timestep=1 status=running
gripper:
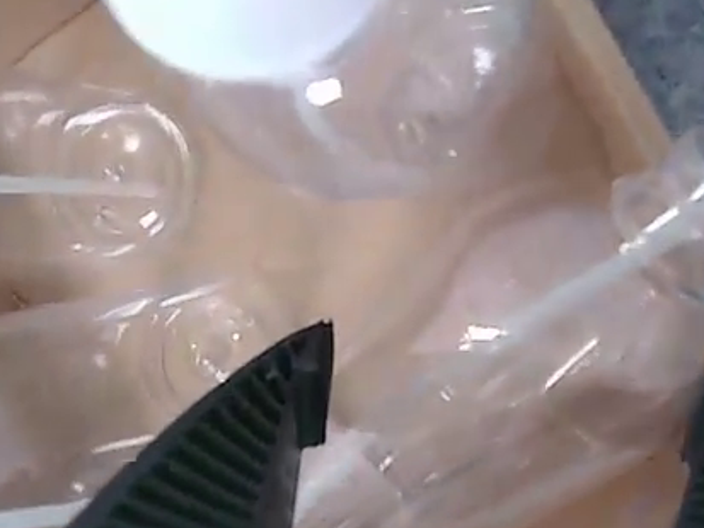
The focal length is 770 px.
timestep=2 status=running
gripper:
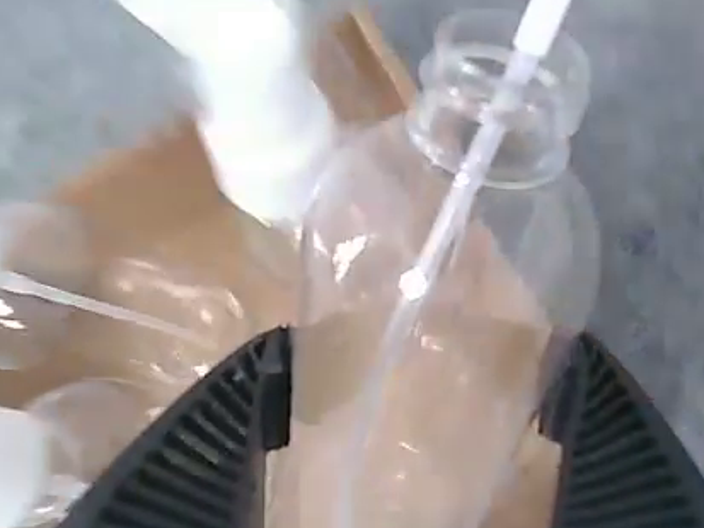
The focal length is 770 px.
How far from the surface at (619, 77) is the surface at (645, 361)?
roughly 9.2 centimetres
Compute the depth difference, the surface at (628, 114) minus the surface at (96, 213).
roughly -4.1 centimetres
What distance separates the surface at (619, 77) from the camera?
roughly 24.1 centimetres
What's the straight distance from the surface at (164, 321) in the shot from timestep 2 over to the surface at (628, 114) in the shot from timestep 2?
roughly 18.0 centimetres
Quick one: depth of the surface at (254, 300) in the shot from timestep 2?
roughly 28.2 centimetres
